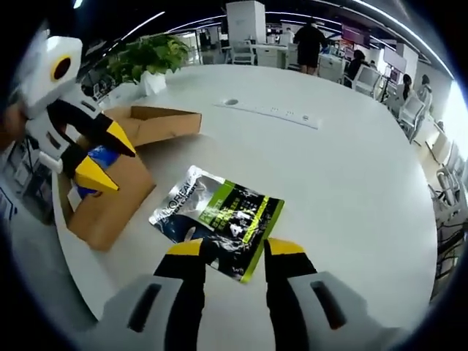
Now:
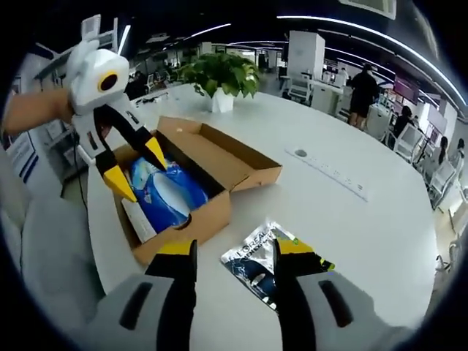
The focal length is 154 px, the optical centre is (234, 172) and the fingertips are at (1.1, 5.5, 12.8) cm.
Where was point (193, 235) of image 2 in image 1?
[121, 204]
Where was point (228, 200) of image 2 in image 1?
[141, 163]
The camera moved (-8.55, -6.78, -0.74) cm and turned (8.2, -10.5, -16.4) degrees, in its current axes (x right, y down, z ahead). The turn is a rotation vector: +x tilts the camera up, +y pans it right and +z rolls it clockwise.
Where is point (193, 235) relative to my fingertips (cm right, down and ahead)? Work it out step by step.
In image 1: (121, 204)
Lens distortion: too large to triangulate
Estimated depth: about 20.3 cm
Right of the camera: about -5.9 cm
Down from the camera: about 9.1 cm
From the fingertips = (right, down, depth) - fingertips = (-5.9, 9.1, 20.3) - (1.1, 5.5, 12.8) = (-7.0, 3.6, 7.5) cm
Would closing now pinch that exact spot? no
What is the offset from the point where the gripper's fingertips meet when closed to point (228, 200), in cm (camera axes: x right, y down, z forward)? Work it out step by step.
In image 1: (141, 163)
Lens distortion: too large to triangulate
Estimated depth: about 22.3 cm
Right of the camera = (x - centre x) * depth / focal length = (228 - 234) * 22.3 / 154 = -0.9 cm
Down from the camera = (y - centre y) * depth / focal length = (200 - 172) * 22.3 / 154 = 4.1 cm
From the fingertips = (right, down, depth) - fingertips = (-0.9, 4.1, 22.3) - (1.1, 5.5, 12.8) = (-2.0, -1.4, 9.5) cm
Would closing now pinch that exact spot? no
